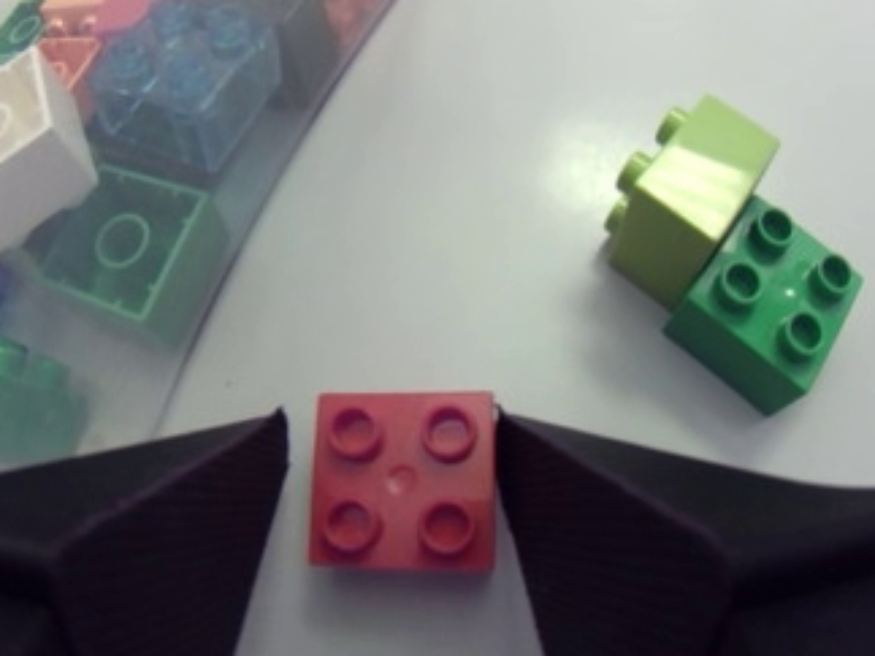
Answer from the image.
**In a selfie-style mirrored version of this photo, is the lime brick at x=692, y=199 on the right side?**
no

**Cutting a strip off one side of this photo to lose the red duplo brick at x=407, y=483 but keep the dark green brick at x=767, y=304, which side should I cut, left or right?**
left

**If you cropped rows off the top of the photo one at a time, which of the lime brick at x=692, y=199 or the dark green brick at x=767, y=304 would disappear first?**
the lime brick

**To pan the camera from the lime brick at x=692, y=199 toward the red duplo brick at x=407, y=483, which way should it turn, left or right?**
left

